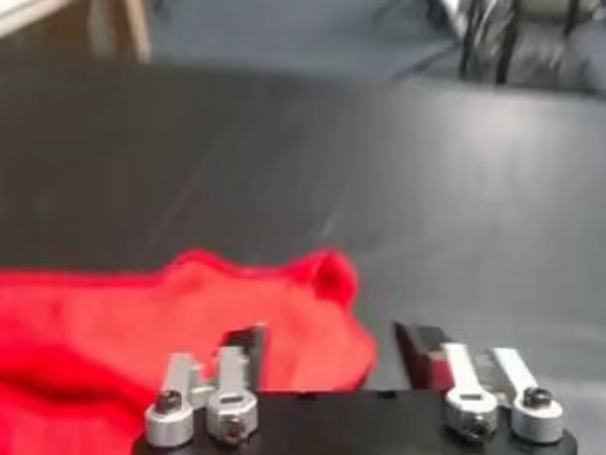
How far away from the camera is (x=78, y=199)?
451 millimetres

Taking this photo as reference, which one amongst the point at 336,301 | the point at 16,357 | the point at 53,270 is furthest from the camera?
the point at 53,270

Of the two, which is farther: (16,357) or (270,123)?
(270,123)

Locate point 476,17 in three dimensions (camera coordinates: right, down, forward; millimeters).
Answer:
(680, -823, 2148)

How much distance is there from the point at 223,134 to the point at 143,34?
2.444ft

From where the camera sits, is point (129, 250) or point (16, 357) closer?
point (16, 357)

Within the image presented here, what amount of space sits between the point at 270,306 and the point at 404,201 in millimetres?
176

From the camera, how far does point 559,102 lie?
573mm

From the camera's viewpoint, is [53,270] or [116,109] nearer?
[53,270]

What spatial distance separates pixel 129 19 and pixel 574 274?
1032 millimetres

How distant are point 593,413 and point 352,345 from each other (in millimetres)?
131

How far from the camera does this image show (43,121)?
0.557 metres

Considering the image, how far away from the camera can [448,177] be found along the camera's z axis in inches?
18.45

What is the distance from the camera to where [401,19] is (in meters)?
3.260

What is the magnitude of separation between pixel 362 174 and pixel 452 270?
132 mm

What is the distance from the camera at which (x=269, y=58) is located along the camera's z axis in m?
2.835

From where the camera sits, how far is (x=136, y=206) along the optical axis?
442mm

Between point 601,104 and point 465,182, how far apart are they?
0.729 feet

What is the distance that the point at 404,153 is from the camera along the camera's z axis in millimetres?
499

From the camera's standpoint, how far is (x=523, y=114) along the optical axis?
21.79 inches

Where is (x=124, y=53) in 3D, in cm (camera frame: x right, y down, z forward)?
(-40.7, -39.7, 125.8)

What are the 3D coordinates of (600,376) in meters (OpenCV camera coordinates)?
(0.166, 0.083, 0.312)

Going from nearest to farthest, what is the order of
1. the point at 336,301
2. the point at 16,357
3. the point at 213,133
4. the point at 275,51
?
1. the point at 16,357
2. the point at 336,301
3. the point at 213,133
4. the point at 275,51
